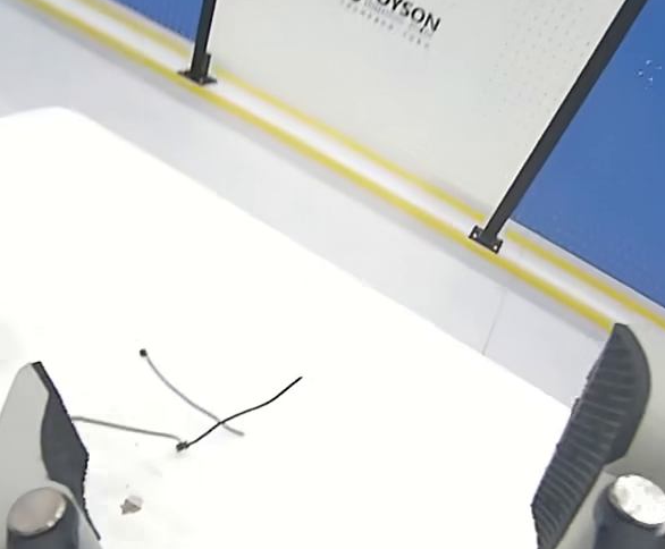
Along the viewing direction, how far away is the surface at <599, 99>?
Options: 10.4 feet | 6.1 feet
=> 6.1 feet
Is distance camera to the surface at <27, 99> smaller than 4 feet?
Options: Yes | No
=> No
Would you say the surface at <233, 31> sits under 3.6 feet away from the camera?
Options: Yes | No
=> No
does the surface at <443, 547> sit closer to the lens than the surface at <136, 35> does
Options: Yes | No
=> Yes
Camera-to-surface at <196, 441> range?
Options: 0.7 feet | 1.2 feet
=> 1.2 feet
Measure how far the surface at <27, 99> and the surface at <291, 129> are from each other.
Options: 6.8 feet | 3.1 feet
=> 3.1 feet
